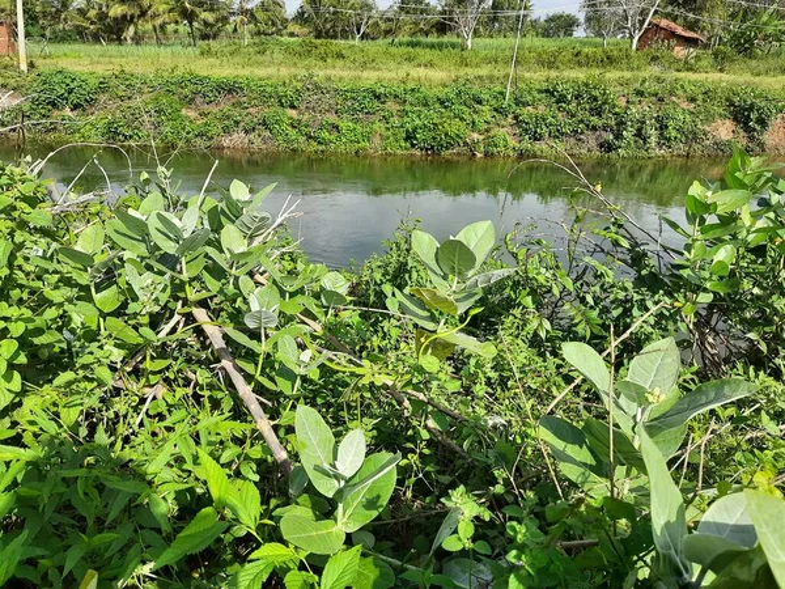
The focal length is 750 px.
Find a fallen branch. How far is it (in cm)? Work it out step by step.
Location: (244, 389)
Opposite edges: (196, 306), (291, 473)
Size in the image = sqrt((291 - 196)^2 + (473 - 306)^2) = 192 px
Actual size ≈ 79.1 cm
Depth = focal length * actual size / size in the image = 750 * 79.1 / 192 = 309.0 cm
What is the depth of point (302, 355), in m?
3.10
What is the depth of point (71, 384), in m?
3.10
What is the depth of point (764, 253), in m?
4.51
